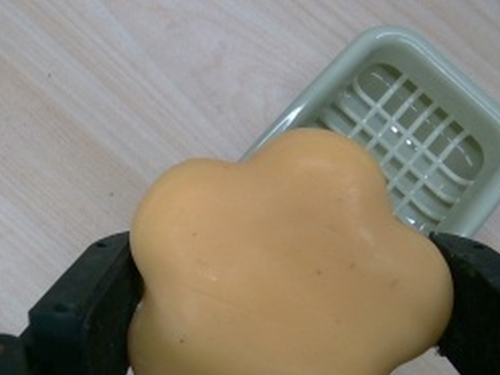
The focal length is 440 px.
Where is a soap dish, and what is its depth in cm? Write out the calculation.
Location: (391, 96)
Opposite edges: (314, 81), (478, 226)
Span in pixels = √((478 - 314)² + (226 - 81)²) = 219 px
Real span ≈ 8.7 cm
Depth = focal length · real span / span in pixels = 440 · 8.7 / 219 = 17.5 cm
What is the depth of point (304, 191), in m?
0.08
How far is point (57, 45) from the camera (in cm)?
19.8
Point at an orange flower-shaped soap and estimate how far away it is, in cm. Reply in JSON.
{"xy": [300, 294], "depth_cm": 7.6}
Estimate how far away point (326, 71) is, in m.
0.18
